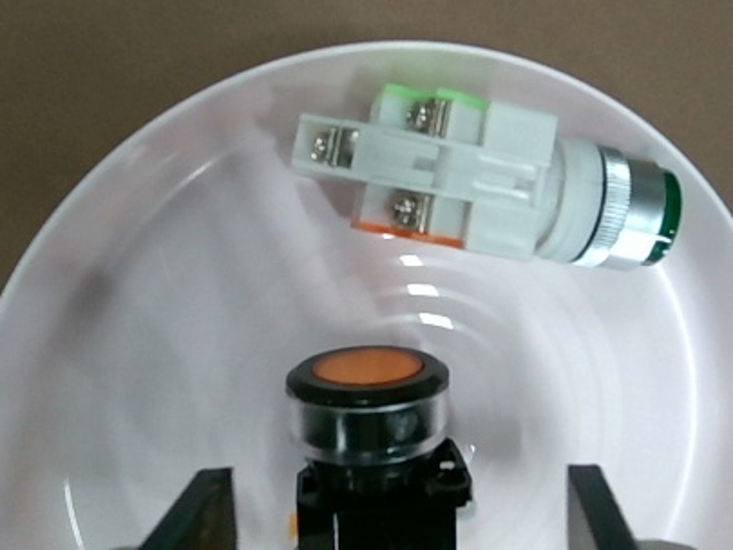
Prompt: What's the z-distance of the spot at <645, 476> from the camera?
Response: roughly 17.4 cm

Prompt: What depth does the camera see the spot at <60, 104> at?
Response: roughly 15.9 cm

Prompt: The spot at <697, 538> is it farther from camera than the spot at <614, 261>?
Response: yes

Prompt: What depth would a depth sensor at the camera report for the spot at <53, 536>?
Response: roughly 16.3 cm

